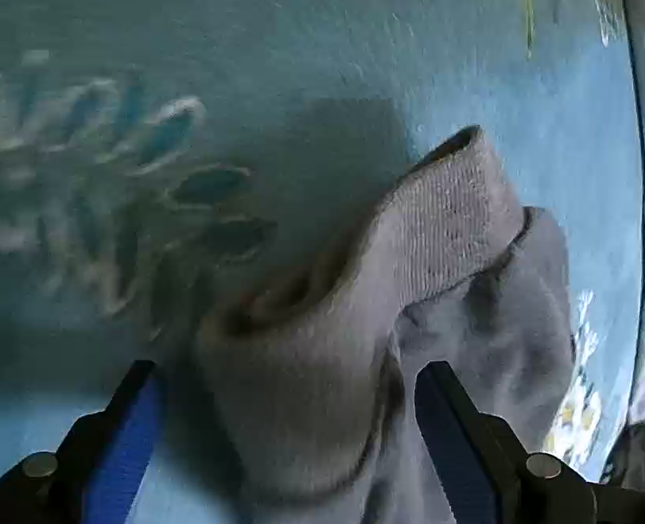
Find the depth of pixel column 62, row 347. 9.9 cm from the camera.
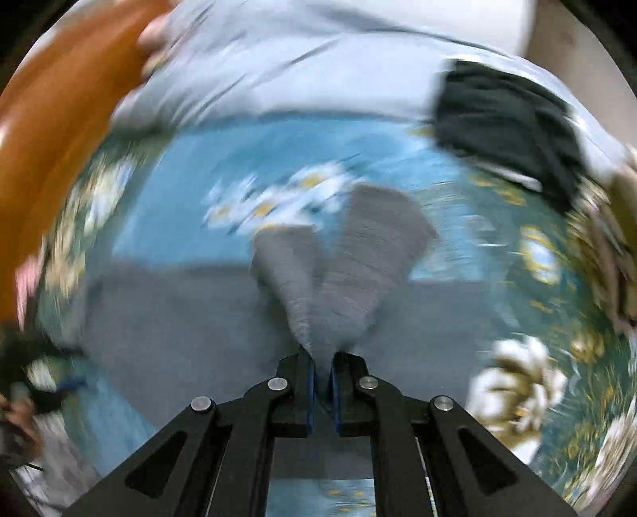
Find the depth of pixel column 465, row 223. 24.6 cm from the camera.
